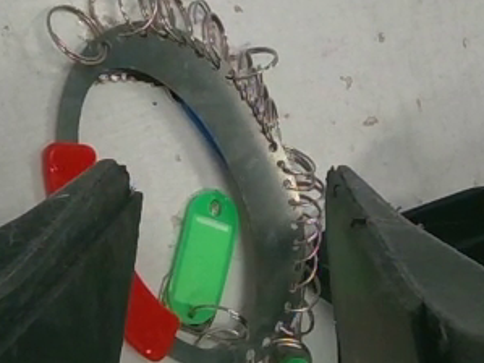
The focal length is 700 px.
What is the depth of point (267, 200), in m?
0.280
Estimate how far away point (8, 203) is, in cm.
21.7
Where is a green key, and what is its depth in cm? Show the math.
Location: (204, 253)
Opposite edges: (186, 324), (219, 192)
Size in pixels = sqrt((219 - 186)^2 + (324 - 192)^2) = 136 px
Real size: about 5.0 cm
Depth = focal length * real size / size in pixels = 700 * 5.0 / 136 = 25.7 cm
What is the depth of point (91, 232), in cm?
11.0
